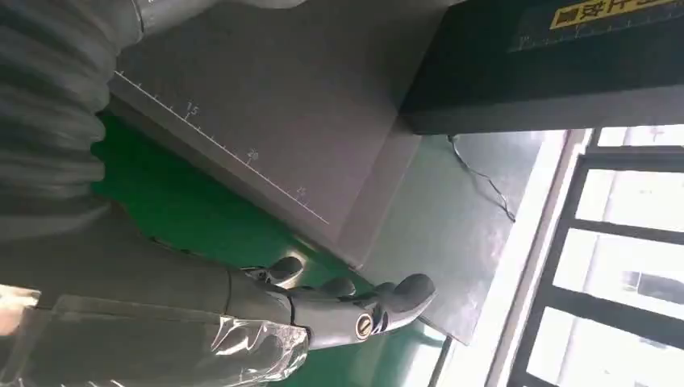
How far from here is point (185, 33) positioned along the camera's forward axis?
0.216m

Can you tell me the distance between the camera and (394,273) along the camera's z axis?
42.7 centimetres

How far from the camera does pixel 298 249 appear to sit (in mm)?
323

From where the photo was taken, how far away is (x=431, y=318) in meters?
0.506
